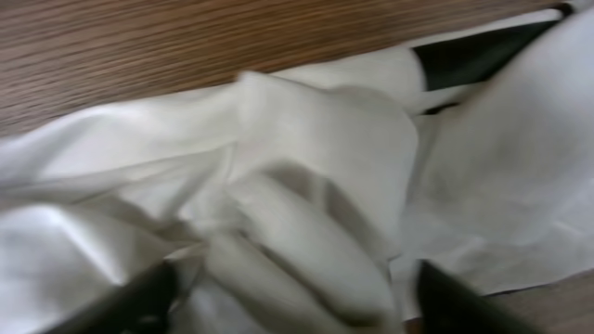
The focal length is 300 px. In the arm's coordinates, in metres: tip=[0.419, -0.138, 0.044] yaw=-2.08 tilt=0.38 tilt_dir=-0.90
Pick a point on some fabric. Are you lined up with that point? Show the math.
Fabric: pixel (290, 168)
Where the gripper would land: (292, 268)
Gap right in the picture ~ 0.001 m
Gap up in the picture ~ 0.031 m
Picture right, in the arm's axes = (cos(yaw), sin(yaw)) = (cos(-2.08), sin(-2.08)) = (-0.487, -0.873)
Picture up, in the arm's axes = (-sin(yaw), cos(yaw)) = (0.873, -0.487)
Move = gap right * picture right + gap up * picture up = 0.001 * (-0.487, -0.873) + 0.031 * (0.873, -0.487) = (0.027, -0.016) m
New position = tip + move = (0.419, -0.138) + (0.027, -0.016) = (0.446, -0.154) m
Distance to move = sqrt(0.027**2 + (-0.016)**2) = 0.031 m
Lined up (within 0.02 m)? 0.031 >= 0.02, so no
